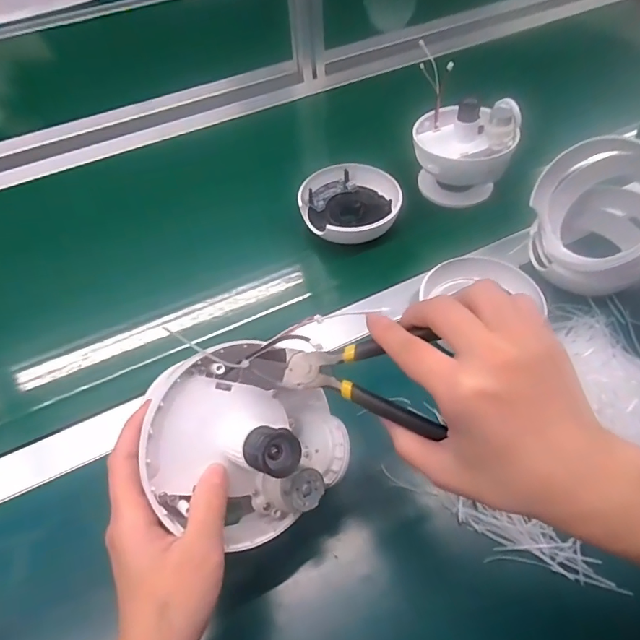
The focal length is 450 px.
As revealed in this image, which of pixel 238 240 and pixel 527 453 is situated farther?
pixel 238 240

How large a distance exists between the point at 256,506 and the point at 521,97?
84.3cm

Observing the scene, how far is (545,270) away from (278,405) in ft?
1.129

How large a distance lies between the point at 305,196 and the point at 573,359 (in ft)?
1.100

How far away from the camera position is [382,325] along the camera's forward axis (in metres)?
0.245

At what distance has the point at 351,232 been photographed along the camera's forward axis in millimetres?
509

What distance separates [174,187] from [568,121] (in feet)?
2.594

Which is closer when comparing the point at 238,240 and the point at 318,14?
the point at 318,14

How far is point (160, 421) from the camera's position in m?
0.244

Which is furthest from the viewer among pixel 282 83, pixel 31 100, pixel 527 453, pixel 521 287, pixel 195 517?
pixel 31 100

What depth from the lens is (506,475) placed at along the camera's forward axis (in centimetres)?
19.7

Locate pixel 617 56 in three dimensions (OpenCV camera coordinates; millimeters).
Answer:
(467, -413, 712)

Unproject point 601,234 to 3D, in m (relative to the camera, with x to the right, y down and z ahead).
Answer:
(0.322, -0.098, 0.520)

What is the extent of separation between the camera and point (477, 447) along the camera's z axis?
199 millimetres

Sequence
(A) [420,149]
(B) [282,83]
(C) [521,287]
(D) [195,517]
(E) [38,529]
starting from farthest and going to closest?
(B) [282,83]
(A) [420,149]
(C) [521,287]
(E) [38,529]
(D) [195,517]

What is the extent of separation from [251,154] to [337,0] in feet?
1.545

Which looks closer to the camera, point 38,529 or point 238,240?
point 38,529

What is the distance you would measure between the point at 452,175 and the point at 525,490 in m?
0.421

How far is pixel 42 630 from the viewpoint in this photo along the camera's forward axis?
12.66 inches

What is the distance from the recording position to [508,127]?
0.513 metres

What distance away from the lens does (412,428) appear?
243 mm

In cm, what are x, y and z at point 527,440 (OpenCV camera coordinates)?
(8.8, 5.1, 19.2)

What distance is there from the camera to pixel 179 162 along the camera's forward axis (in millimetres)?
977
